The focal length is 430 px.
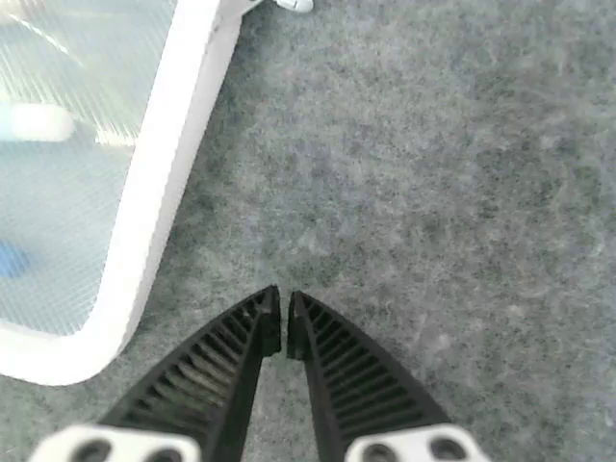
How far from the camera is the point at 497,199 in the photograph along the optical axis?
132mm

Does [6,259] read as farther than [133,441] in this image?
Yes

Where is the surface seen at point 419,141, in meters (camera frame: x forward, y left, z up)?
(0.136, -0.031, 0.028)

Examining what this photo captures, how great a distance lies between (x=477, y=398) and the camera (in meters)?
0.124

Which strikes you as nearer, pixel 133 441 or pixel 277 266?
pixel 133 441

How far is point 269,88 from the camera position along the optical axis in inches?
5.48

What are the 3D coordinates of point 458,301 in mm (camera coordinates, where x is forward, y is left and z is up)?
(127, -41, -21)

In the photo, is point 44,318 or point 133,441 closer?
point 133,441

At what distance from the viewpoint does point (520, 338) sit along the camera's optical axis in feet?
0.414

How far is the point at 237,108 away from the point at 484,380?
0.363 ft

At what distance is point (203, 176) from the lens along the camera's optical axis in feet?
0.443

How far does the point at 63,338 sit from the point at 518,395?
0.131m

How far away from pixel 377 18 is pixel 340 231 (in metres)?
0.071

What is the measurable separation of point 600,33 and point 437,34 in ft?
0.176

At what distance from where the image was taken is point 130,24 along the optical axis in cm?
14.1

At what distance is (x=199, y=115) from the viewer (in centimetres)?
13.0

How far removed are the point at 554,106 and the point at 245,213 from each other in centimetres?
10.2

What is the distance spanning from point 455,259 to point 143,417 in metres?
0.091

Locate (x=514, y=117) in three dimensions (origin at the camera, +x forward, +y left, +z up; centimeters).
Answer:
(13.6, -6.1, 3.5)

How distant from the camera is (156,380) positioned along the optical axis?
9.0cm

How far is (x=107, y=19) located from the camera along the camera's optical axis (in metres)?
0.141
